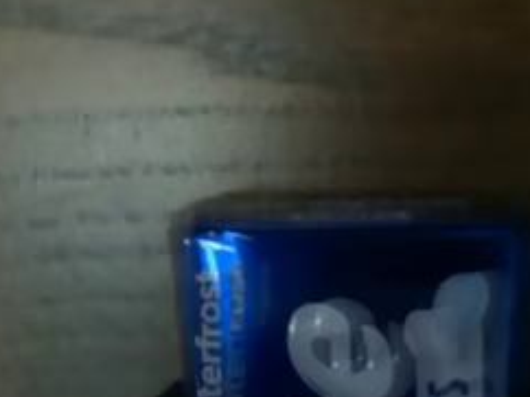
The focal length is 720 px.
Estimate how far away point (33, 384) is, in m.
0.096
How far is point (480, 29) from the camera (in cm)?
9.4
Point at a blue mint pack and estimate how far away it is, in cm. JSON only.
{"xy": [358, 299], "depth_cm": 7.1}
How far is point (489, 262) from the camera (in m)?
0.070
